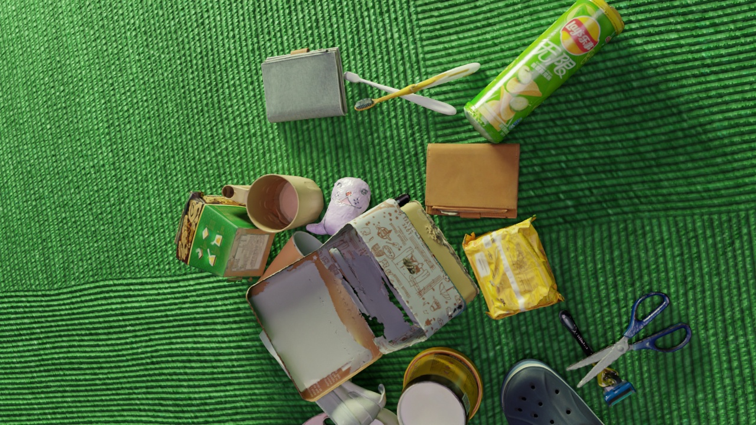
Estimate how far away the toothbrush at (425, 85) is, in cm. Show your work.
Edges: (355, 109), (480, 66)
Actual span parallel to the image plane ≈ 19.1 cm
Span in pixels = √((480 - 355)² + (109 - 66)²) = 132 px
Focal length ≈ 540 px
Distance from the camera = focal length × actual span / span in pixels = 540 × 19.1 / 132 = 78.1 cm
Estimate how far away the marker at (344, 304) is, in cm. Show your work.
Edges: (332, 273), (356, 325)
Actual span parallel to the image plane ≈ 9.0 cm
Span in pixels = √((356 - 332)² + (325 - 273)²) = 57 px
Distance from the camera = focal length × actual span / span in pixels = 540 × 9.0 / 57 = 85.3 cm
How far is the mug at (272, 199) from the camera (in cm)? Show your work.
Edges: (222, 189), (323, 205)
Actual span parallel to the image plane ≈ 15.6 cm
Span in pixels = √((323 - 222)² + (205 - 189)²) = 102 px
Distance from the camera = focal length × actual span / span in pixels = 540 × 15.6 / 102 = 82.6 cm
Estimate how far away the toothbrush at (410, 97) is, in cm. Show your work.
Edges: (343, 75), (456, 112)
Actual span parallel to the image plane ≈ 17.7 cm
Span in pixels = √((456 - 343)² + (112 - 75)²) = 119 px
Distance from the camera = focal length × actual span / span in pixels = 540 × 17.7 / 119 = 80.3 cm
